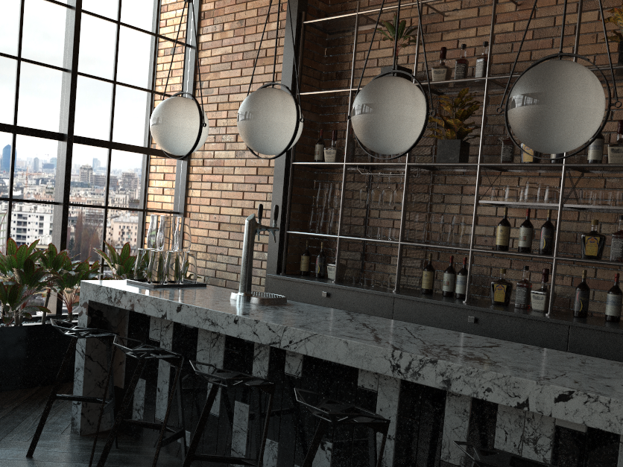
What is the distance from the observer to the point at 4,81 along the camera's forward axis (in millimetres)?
5010

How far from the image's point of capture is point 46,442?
3.67 m

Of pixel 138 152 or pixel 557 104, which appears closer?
pixel 557 104

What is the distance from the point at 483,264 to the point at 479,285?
0.53 ft

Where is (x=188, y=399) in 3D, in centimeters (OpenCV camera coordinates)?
(-66, 89, 352)

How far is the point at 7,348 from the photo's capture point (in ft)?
15.0

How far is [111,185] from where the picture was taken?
18.9 ft

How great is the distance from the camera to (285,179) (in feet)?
18.0

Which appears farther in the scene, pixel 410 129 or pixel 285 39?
pixel 285 39

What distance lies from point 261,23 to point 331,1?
630 mm

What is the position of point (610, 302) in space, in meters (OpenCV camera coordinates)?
(1.80, 0.42, 3.96)

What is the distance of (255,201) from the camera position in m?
5.72

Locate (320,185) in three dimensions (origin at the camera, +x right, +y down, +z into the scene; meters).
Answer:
(0.08, -0.39, 5.44)

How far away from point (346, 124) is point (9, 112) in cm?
265

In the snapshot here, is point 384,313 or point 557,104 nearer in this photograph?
point 557,104

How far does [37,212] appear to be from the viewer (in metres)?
5.27

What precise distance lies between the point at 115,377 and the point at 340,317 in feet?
5.22

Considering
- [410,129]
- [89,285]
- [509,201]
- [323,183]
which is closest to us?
[410,129]

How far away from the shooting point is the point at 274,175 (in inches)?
219

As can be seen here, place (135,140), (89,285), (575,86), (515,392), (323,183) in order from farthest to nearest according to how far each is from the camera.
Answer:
(135,140)
(323,183)
(89,285)
(575,86)
(515,392)

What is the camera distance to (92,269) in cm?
509

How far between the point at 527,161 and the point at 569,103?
2.10m

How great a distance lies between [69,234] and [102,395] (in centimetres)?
200
